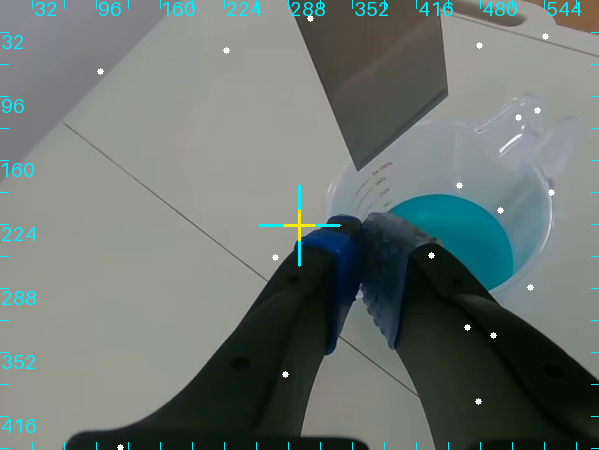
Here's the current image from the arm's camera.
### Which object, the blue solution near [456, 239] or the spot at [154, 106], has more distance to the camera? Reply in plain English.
The spot at [154, 106], by depth.

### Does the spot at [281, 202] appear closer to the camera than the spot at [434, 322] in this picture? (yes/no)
No.

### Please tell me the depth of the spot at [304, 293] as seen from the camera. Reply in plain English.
90 mm from the camera.

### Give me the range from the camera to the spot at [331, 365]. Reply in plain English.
258 mm.

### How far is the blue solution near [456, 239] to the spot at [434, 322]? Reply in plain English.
About 161 mm apart.

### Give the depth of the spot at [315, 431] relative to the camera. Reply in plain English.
Maybe 245 mm.

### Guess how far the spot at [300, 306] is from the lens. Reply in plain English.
Roughly 85 mm from the viewpoint.

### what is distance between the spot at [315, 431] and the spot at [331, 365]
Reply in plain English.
Approximately 36 mm.

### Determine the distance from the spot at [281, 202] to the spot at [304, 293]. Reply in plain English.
The distance is about 232 mm.

